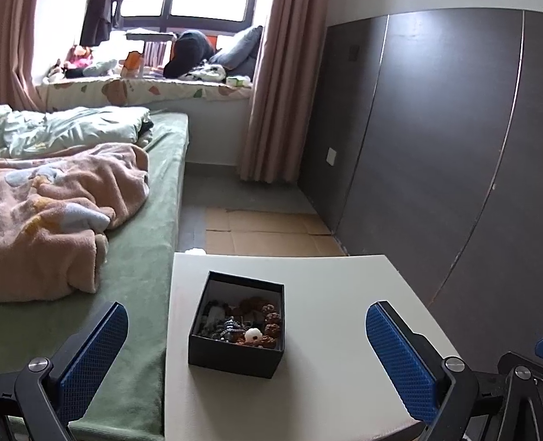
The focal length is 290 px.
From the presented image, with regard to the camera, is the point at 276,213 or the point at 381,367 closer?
the point at 381,367

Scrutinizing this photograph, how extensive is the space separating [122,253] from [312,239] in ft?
3.74

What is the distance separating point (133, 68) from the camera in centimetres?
154.1

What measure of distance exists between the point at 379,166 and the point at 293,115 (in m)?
0.81

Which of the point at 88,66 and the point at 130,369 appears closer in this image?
the point at 130,369

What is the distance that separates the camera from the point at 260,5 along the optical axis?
2041 millimetres

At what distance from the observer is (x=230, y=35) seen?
7.424 ft

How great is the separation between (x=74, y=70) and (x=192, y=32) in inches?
39.12

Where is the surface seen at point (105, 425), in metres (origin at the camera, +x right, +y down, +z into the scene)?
(-0.160, 0.208, 0.195)

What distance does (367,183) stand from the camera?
125.6 cm

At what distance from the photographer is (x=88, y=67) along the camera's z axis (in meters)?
1.69

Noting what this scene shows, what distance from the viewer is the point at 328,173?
1623mm

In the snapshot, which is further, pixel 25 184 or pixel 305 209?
pixel 305 209

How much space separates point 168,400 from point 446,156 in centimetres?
96.4

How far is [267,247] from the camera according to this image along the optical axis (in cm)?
133.8

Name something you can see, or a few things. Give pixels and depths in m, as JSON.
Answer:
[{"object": "bed", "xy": [27, 334], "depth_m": 0.246}, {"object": "small black open box", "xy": [238, 354], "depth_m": 0.282}, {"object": "white table", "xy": [312, 407], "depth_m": 0.274}, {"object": "dark panelled wall", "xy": [474, 153], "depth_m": 0.680}, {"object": "pink blanket", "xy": [2, 213], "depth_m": 0.312}]

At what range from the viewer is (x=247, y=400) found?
27.2 centimetres

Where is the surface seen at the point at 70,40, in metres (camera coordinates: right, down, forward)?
(-1.722, -1.609, 1.657)
